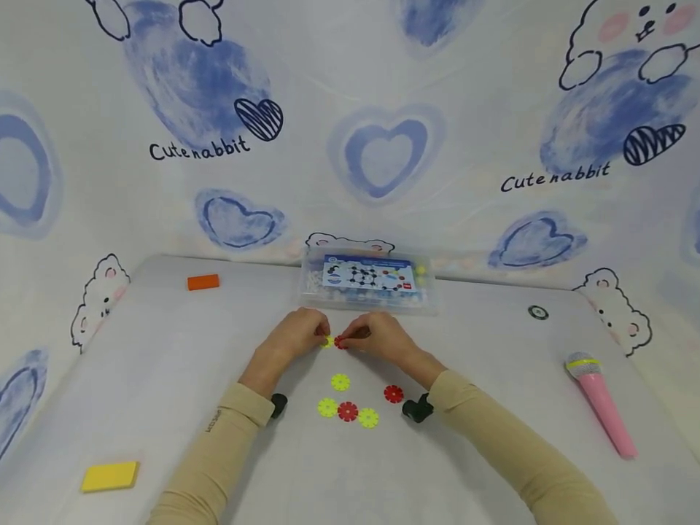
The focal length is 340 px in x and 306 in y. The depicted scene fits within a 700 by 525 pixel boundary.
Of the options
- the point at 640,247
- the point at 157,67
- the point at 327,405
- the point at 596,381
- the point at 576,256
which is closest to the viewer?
the point at 157,67

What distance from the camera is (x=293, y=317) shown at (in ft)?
1.76

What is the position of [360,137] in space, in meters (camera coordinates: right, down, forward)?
(0.014, -0.204, 0.499)

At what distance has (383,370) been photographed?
57.2 cm

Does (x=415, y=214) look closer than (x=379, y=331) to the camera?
No

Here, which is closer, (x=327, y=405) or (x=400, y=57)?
(x=400, y=57)

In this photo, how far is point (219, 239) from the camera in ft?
2.32

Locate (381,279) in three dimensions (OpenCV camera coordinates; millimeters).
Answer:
(63, 40, 698)

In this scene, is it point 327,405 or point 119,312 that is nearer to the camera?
point 327,405

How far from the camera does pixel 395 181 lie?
580 millimetres

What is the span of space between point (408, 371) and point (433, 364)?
40 millimetres

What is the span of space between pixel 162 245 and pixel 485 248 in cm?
69.6

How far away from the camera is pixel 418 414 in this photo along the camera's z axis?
51.0 centimetres

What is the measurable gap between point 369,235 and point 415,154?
0.708ft

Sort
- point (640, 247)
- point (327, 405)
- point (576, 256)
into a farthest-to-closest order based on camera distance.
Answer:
point (576, 256) → point (640, 247) → point (327, 405)

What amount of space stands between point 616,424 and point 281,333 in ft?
1.83

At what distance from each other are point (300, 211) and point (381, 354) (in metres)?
0.33

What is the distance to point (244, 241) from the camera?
70.7cm

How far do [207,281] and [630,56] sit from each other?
79.2 centimetres

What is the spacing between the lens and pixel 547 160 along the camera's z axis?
1.972ft

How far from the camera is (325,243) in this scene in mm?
745

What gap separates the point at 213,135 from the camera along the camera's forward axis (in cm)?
50.0

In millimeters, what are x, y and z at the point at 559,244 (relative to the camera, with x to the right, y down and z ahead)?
(444, -43, 748)
